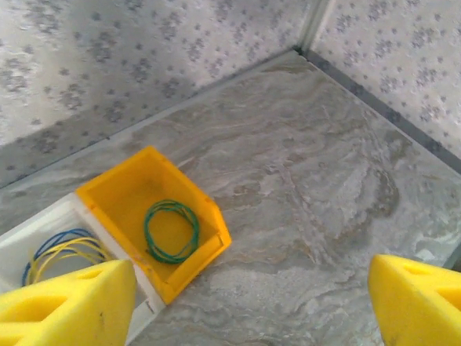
Q: How far is it, along the gripper's heading, from the fingertips to the white bin at (8,261)? A rough figure will do.
A: about 0.19m
Q: How far is it, along the gripper's heading, from the fingertips to the yellow bin at (124,193)? A rough figure will do.
A: about 0.31m
Q: What is the lateral distance, with direction, from the gripper tips to the white bin at (8,261)? A rough figure will do.
A: left by 0.27m
Q: The yellow bin at (124,193) sits on which side of the fingers, left or right?
A: left
